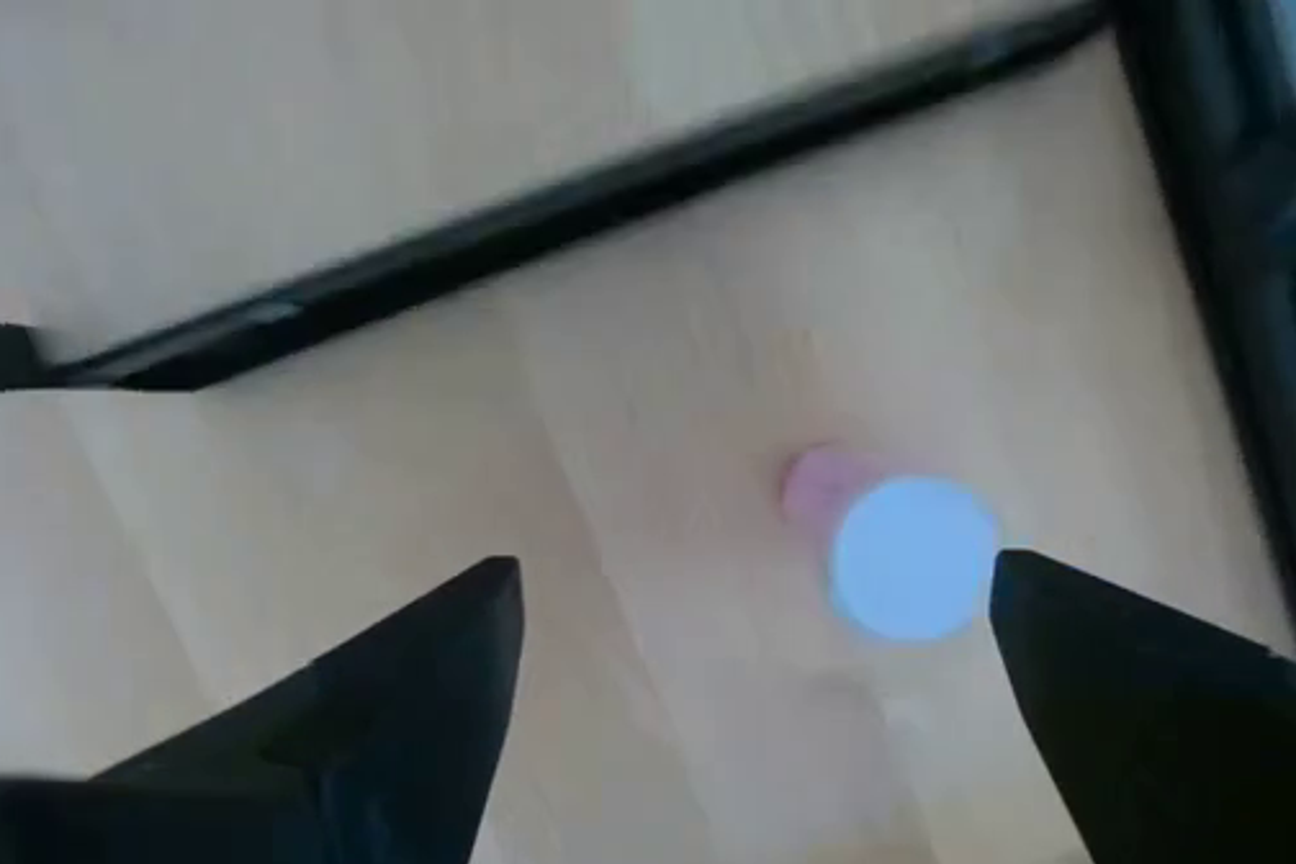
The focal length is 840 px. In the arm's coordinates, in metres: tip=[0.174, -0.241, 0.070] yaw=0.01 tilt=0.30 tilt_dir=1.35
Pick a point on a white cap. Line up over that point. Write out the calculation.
White cap: pixel (896, 546)
Where the gripper would land: (705, 516)
Offset right in the picture ~ 0.023 m
Offset up in the picture ~ 0.004 m
Picture right, in the arm's axes = (cos(yaw), sin(yaw)) = (cos(0.01), sin(0.01)) = (1.000, 0.010)
Picture up, in the arm's axes = (-sin(yaw), cos(yaw)) = (-0.010, 1.000)
Move = offset right * picture right + offset up * picture up = 0.023 * (1.000, 0.010) + 0.004 * (-0.010, 1.000) = (0.023, 0.004) m
Goal = tip + move = (0.174, -0.241) + (0.023, 0.004) = (0.197, -0.237) m
Length of the move = sqrt(0.023**2 + 0.004**2) = 0.023 m
Lined up already (within 0.02 m)? 0.023 >= 0.02, so no
